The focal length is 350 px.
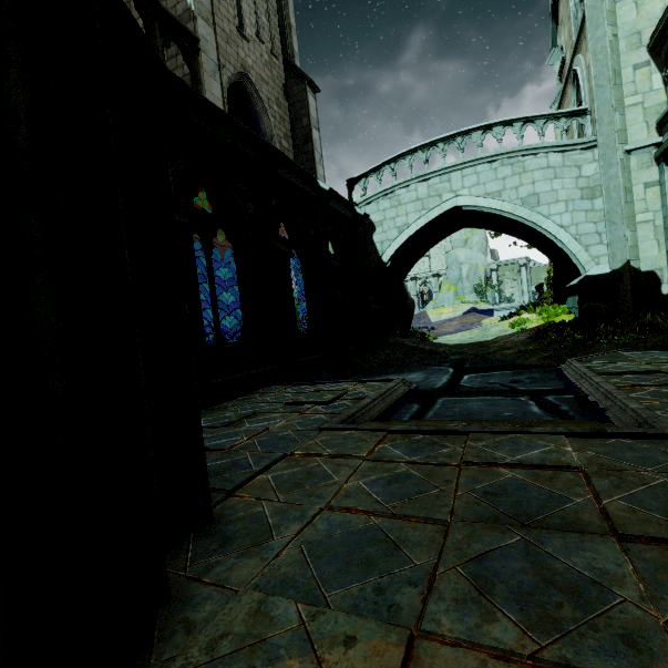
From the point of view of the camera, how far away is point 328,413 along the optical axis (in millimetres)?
5009

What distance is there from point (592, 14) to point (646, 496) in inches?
619

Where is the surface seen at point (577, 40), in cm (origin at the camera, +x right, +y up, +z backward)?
(896, 1078, -1298)

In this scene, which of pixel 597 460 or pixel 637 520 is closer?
pixel 637 520

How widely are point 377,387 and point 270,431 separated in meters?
2.77

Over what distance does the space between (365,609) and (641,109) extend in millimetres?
15655

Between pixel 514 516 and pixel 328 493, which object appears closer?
pixel 514 516

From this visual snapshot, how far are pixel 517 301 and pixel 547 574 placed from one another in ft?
167

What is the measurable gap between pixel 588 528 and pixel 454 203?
1374cm

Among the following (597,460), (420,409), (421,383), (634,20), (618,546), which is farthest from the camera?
(634,20)

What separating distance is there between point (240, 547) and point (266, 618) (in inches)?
25.1

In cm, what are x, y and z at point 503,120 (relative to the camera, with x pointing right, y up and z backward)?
(617, 776, -1285)

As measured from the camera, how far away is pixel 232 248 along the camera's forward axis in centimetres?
908

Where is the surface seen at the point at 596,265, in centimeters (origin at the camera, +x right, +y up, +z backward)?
(884, 231, -1179)

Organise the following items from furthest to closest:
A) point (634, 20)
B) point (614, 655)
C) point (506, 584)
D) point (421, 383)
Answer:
point (634, 20) → point (421, 383) → point (506, 584) → point (614, 655)

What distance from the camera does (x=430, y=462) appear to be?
2.86 metres

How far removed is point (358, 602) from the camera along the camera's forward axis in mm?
1495

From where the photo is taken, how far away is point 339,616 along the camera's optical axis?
1.40 meters

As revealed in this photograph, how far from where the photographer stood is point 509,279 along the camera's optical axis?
4655cm

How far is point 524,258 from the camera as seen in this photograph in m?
45.5

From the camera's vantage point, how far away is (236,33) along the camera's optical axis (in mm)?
13428

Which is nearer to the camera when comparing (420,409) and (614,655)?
(614,655)

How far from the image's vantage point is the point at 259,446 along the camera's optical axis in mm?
3818
